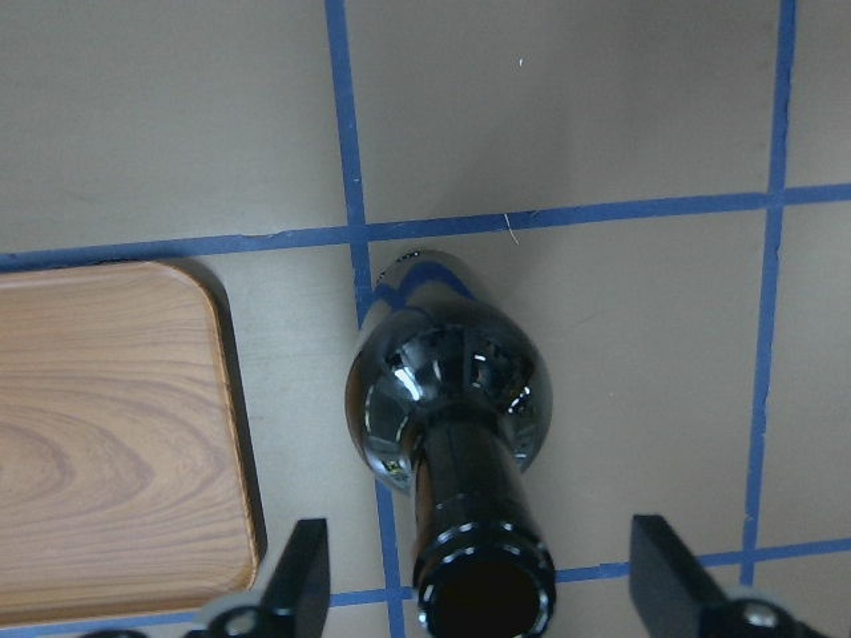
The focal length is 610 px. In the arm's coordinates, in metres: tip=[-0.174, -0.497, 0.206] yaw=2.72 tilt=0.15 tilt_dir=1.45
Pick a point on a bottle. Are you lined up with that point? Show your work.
Bottle: pixel (444, 386)
Where the gripper would land: (433, 330)
Error right in the image ≈ -0.005 m
Error up in the image ≈ 0.029 m, ignoring height (the point only appears below the landing spot because of the viewpoint)
Image right, in the arm's axes = (cos(yaw), sin(yaw)) = (cos(2.72), sin(2.72)) = (-0.912, 0.409)
Image up, in the arm's axes = (-sin(yaw), cos(yaw)) = (-0.409, -0.912)
Move = error right × image right + error up × image up = -0.005 × (-0.912, 0.409) + 0.029 × (-0.409, -0.912) = (-0.007, -0.028) m
Goal = tip + move = (-0.174, -0.497) + (-0.007, -0.028) = (-0.181, -0.525) m
Distance to move = √((-0.007)² + (-0.028)²) = 0.029 m
Lined up (within 0.02 m)? 0.029 ≥ 0.02, so no
